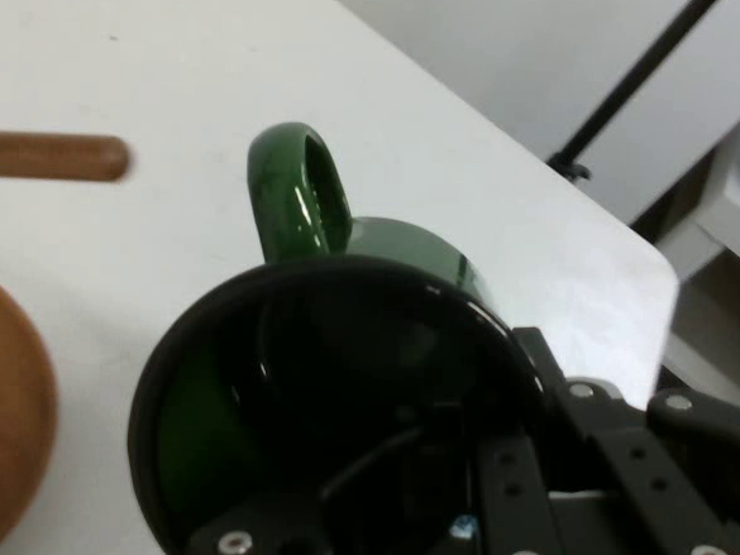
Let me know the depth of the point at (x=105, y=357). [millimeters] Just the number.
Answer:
314
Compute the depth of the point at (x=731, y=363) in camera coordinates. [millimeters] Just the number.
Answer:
1260
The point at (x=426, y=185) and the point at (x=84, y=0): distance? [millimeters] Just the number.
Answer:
227
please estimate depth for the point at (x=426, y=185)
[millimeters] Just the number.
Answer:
493
